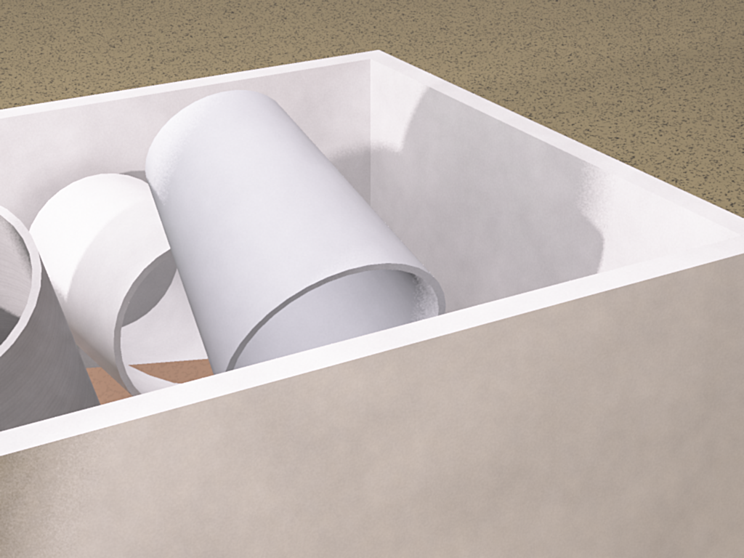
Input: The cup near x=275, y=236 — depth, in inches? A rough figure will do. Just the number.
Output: 19
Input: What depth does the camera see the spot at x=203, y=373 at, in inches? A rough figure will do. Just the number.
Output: 25
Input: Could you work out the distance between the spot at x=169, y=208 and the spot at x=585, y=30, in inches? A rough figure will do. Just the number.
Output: 47
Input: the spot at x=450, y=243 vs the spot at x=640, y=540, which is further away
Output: spot at x=450, y=243
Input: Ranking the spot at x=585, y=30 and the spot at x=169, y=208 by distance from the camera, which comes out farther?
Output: spot at x=585, y=30
